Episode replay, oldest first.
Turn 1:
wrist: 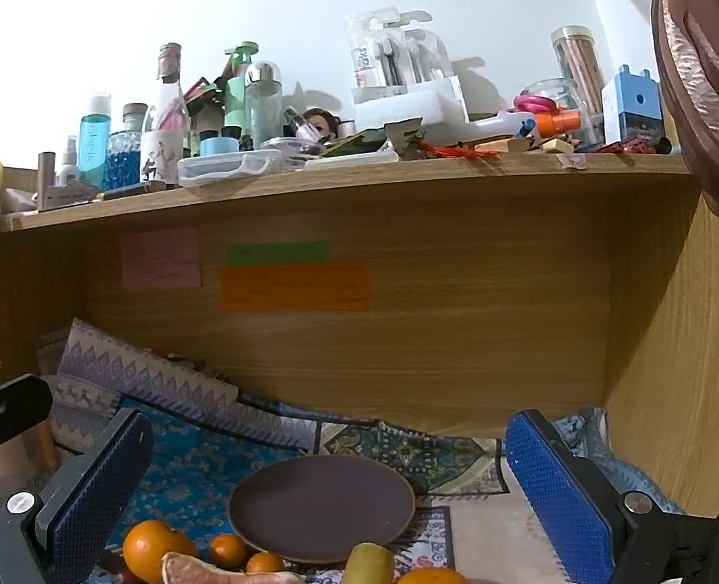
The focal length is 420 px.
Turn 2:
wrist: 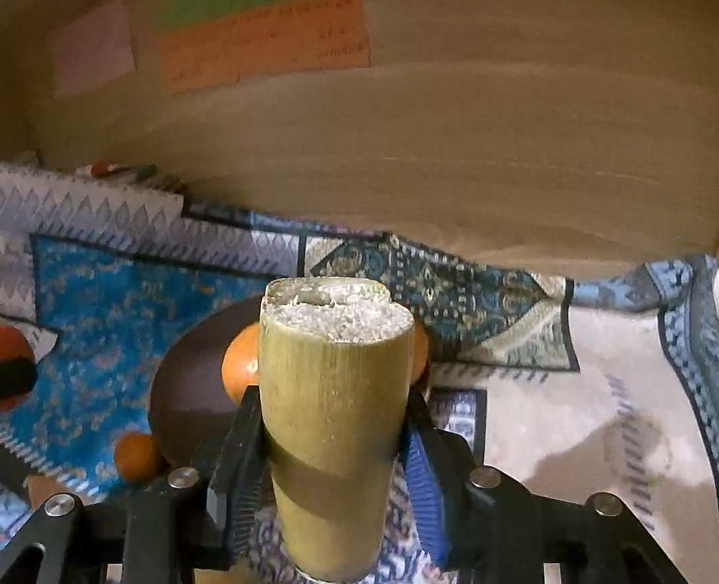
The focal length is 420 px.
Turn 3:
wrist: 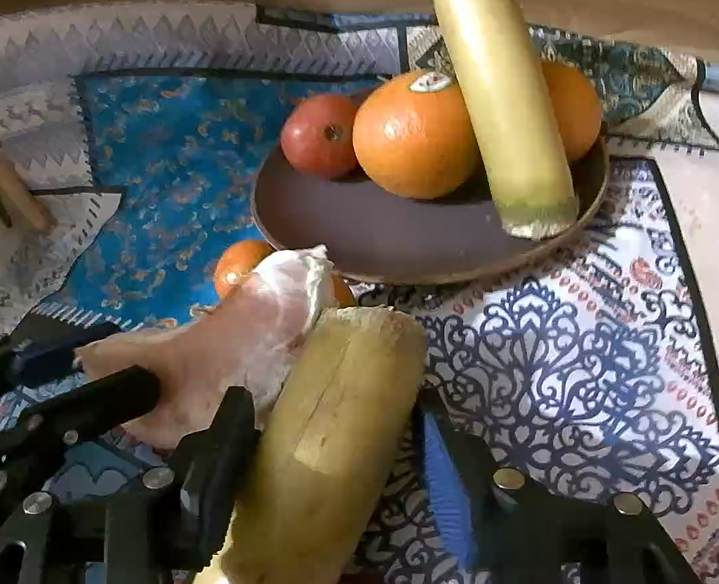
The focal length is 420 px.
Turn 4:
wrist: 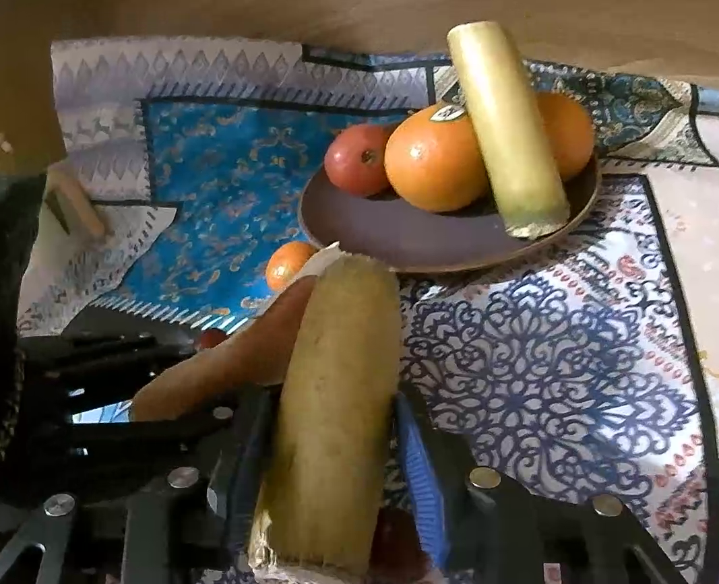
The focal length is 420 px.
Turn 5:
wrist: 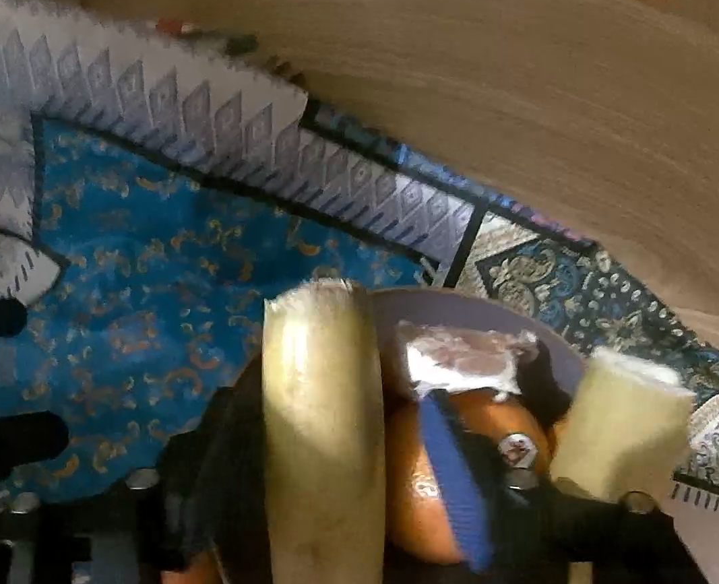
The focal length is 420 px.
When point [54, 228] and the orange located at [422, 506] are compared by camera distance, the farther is point [54, 228].
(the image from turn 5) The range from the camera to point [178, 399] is 18.5 centimetres.
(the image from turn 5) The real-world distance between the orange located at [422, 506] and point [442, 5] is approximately 23.4 centimetres.
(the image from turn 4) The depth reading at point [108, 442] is 10.4 centimetres.
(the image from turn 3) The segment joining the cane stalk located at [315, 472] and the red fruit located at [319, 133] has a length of 17.1 centimetres.
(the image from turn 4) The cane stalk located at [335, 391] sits 9.6 centimetres from the camera.
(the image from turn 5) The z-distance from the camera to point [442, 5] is 18.5 centimetres.
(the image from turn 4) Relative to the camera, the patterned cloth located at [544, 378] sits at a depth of 15.0 centimetres.
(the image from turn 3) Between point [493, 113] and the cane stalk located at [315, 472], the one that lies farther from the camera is point [493, 113].
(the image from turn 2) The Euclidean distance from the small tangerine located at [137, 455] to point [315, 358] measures 19.4 centimetres.
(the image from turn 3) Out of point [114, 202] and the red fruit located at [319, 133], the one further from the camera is point [114, 202].
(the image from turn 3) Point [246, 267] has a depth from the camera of 18.0 centimetres.
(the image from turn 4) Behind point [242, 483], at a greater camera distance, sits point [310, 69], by 25.6 centimetres.
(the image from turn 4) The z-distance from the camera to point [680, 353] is 13.3 centimetres.
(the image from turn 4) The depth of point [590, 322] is 16.1 centimetres.
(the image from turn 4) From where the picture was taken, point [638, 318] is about 15.4 centimetres away.
